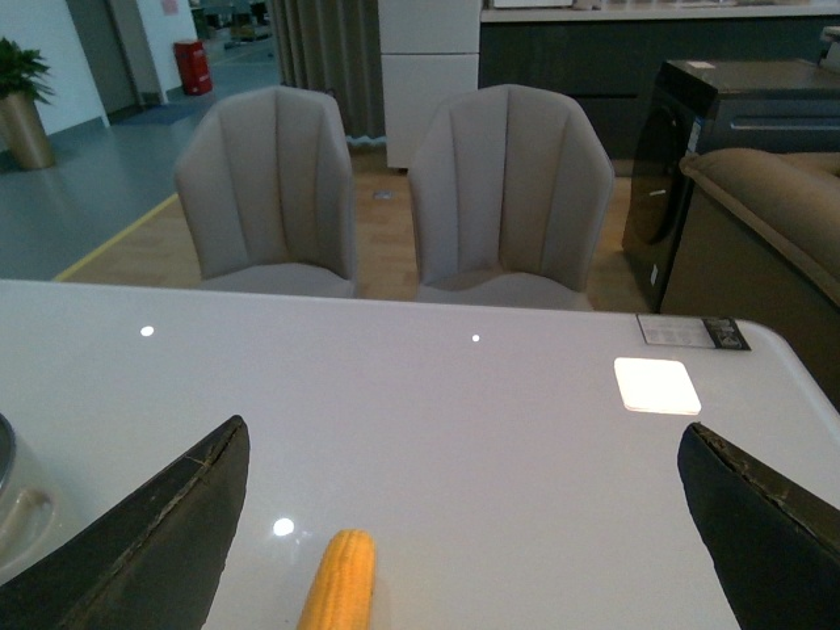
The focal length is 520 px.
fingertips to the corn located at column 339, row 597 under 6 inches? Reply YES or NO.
NO.
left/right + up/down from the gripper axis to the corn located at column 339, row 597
Left by 2.5 inches, then down by 10.9 inches.
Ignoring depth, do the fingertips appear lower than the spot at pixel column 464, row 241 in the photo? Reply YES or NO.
YES.
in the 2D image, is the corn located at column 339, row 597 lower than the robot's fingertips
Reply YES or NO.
YES.
